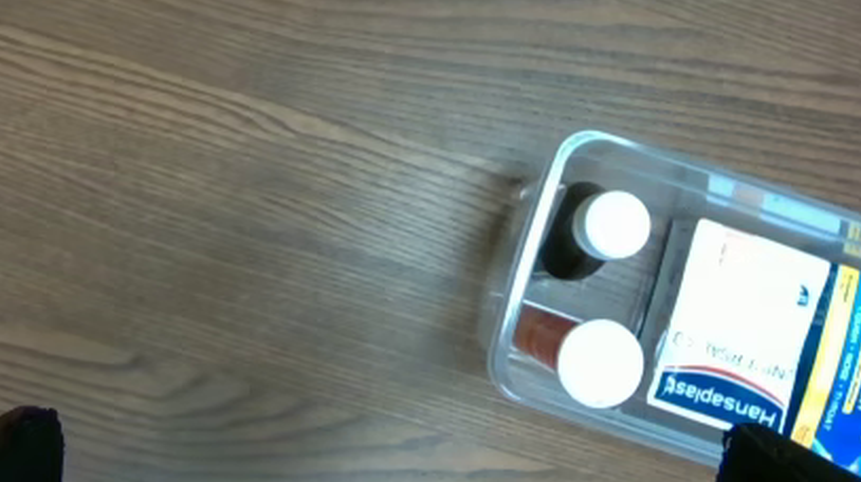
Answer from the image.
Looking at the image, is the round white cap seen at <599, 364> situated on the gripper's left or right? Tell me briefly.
Going by the photo, right.
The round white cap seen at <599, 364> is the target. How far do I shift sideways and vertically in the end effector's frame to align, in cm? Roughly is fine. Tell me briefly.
It's 8 cm right and 10 cm down.
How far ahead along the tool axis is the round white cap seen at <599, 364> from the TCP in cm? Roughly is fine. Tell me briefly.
Around 14 cm to go.
